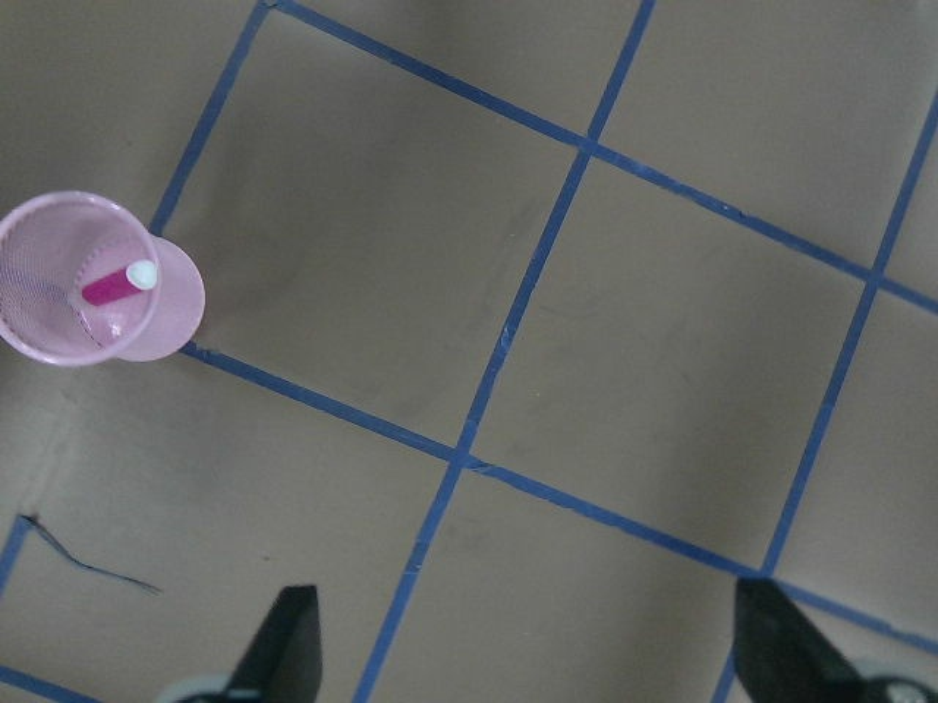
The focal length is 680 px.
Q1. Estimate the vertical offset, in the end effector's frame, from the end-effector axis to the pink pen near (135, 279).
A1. Up: 7.4 centimeters.

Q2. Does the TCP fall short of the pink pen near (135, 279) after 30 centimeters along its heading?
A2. No.

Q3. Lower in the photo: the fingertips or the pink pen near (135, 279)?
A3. The fingertips.

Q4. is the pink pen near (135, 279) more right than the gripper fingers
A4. No.

